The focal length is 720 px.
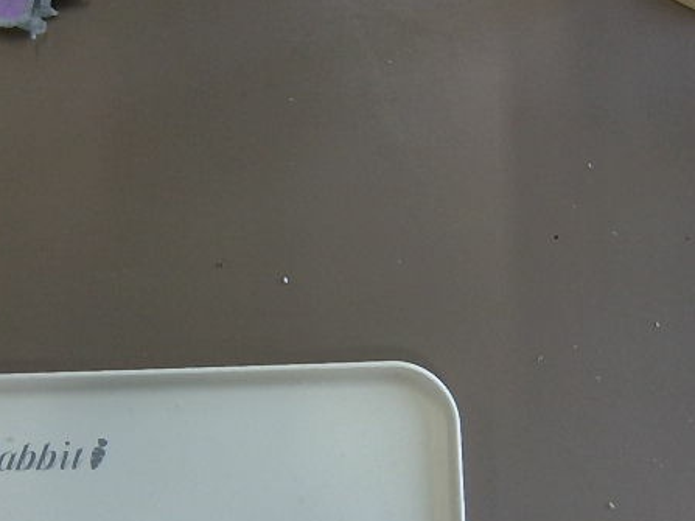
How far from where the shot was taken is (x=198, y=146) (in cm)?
40.7

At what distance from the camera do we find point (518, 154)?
0.406 m

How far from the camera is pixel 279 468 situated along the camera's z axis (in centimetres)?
38.2

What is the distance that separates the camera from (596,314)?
0.395m

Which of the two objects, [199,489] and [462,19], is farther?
[462,19]

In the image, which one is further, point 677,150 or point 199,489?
point 677,150

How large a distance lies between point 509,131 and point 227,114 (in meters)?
0.158

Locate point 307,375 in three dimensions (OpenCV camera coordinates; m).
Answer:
(-0.022, 0.063, 0.388)

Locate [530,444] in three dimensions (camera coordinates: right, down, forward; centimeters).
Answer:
(9.8, 9.8, 38.6)

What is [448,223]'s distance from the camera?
1.317 ft

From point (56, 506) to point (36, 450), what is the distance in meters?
0.032

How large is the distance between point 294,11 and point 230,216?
12.4 cm

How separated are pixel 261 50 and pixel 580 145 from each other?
0.186 metres

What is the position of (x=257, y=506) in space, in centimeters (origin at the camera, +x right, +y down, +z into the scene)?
(-4.8, 13.2, 37.9)

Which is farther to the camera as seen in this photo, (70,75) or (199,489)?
(70,75)

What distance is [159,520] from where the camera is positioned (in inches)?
14.89

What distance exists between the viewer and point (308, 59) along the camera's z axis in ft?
1.356

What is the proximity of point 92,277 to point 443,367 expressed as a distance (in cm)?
20.1

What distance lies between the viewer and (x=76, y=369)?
0.390m

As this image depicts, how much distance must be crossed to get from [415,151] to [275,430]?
0.564ft

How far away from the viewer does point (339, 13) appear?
417 millimetres
